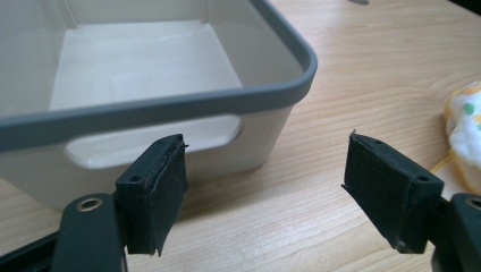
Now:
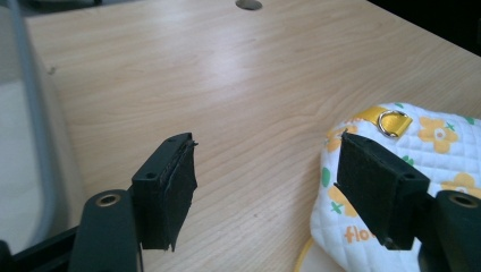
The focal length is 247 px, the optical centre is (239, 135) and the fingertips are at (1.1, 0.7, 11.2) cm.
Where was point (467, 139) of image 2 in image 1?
out of view
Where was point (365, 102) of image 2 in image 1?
[476, 89]
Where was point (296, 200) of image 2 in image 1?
[419, 142]
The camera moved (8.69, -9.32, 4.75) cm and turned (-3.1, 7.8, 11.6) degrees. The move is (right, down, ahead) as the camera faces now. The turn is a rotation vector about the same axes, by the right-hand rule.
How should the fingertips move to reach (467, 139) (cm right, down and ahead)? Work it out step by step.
Match in image 1: out of view, so can't triangulate
Estimated depth ≈ 18.8 cm
Right of the camera ≈ 17.6 cm
Down from the camera ≈ 0.3 cm
Offset = (right, down, depth) - fingertips = (17.6, 0.3, 18.8) - (1.1, 0.7, 11.2) = (16.5, -0.4, 7.6) cm
Would closing now pinch that exact spot? no
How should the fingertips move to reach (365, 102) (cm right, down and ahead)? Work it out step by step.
Match in image 1: (476, 89)
Lens distortion: small
Without the rotation = (476, 89) rotated by (3.1, -7.8, -11.6) degrees = (408, 41)
Shift in y = 41 - 102 = -61 px
Pixels from centre = 41 - 135 = -94 px
Depth = (focal length * move down - pixels from centre * move ahead) / shift = (247 * (-9.32) - (-94) * 4.75) / (-61) = (-2302.04 - (-446.5)) / (-61) = -1855.54 / (-61) = 30.4 cm
Right of the camera ≈ 15.8 cm
Down from the camera ≈ -4.1 cm
Offset = (right, down, depth) - fingertips = (15.8, -4.1, 30.4) - (1.1, 0.7, 11.2) = (14.7, -4.8, 19.2) cm
Would closing now pinch that exact spot? no
